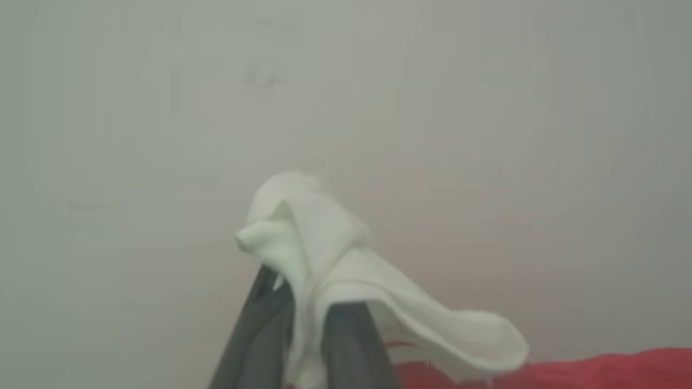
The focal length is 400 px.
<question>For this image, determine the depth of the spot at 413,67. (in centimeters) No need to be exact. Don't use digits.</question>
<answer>Twenty-six centimetres.</answer>
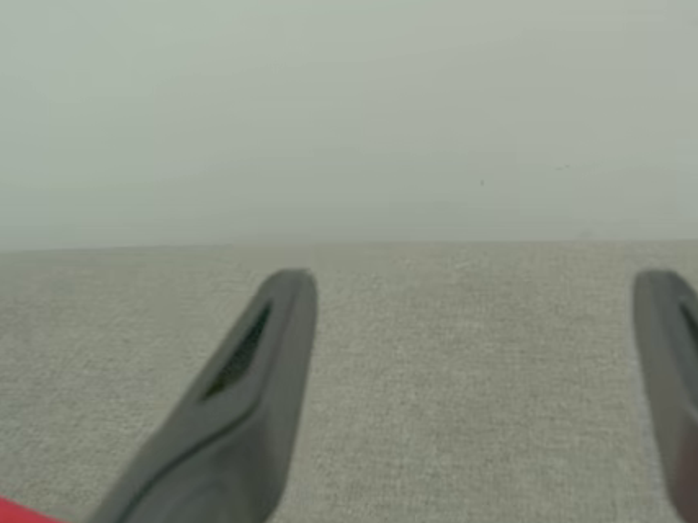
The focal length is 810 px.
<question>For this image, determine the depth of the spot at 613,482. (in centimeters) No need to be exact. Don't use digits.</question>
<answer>Thirty-one centimetres.</answer>
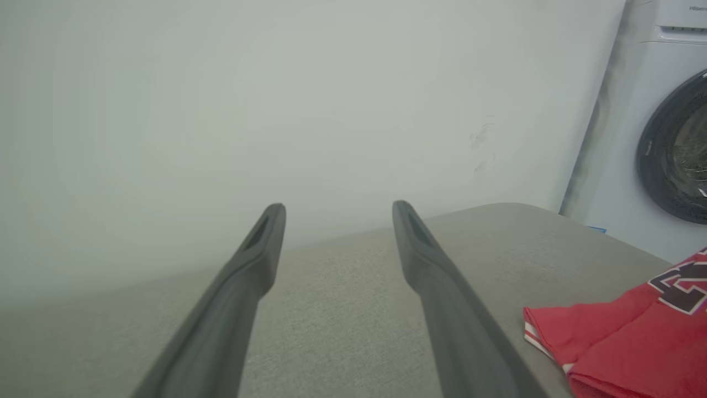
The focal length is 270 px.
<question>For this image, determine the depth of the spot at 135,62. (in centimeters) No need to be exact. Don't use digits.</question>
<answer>Forty centimetres.</answer>
